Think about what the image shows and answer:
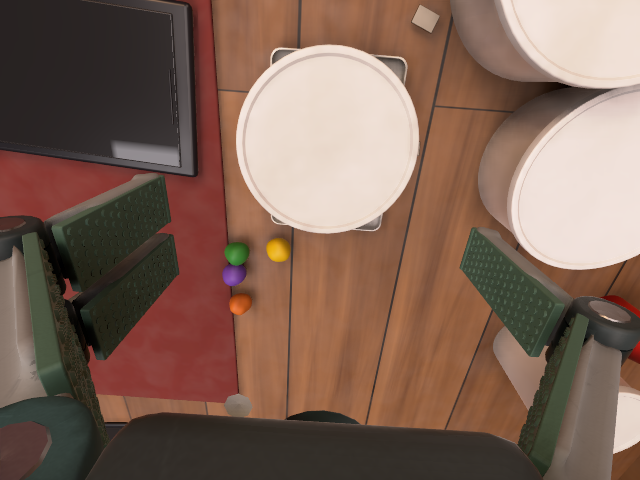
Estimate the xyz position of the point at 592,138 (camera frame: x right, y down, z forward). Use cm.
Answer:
(21.9, -8.2, 25.1)

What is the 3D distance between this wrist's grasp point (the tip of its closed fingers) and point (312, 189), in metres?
0.095

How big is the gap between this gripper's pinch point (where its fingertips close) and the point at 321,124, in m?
0.108

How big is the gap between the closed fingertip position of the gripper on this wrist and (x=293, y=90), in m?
0.121

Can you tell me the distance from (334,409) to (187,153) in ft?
1.519

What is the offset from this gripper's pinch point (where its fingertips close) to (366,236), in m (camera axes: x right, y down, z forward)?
(0.058, -0.003, 0.211)

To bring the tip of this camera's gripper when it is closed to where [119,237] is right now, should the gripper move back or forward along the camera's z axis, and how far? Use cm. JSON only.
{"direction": "back", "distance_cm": 4.6}

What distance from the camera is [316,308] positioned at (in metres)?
0.439

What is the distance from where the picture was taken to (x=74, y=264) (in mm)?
108

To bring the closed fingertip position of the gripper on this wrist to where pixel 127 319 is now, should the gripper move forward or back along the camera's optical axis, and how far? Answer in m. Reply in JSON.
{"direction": "back", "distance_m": 0.036}

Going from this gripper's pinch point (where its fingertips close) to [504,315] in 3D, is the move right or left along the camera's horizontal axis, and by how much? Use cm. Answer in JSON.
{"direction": "right", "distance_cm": 8.2}

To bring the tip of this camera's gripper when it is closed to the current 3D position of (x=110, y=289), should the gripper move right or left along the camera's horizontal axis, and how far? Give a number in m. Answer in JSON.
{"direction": "left", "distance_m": 0.086}

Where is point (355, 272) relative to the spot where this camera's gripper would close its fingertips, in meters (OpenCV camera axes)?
(0.047, 0.044, 0.235)

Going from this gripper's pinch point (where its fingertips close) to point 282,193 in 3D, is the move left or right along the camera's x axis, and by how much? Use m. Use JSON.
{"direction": "left", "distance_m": 0.031}

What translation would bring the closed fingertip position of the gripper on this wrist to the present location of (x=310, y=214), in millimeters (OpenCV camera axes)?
(-8, -21, 96)

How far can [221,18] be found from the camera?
0.291 meters

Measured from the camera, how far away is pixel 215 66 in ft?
1.002

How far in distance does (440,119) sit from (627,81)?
0.140 meters

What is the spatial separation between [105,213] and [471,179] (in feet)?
1.143

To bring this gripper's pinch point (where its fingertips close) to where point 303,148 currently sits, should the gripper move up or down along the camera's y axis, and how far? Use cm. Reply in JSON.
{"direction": "up", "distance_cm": 7.1}
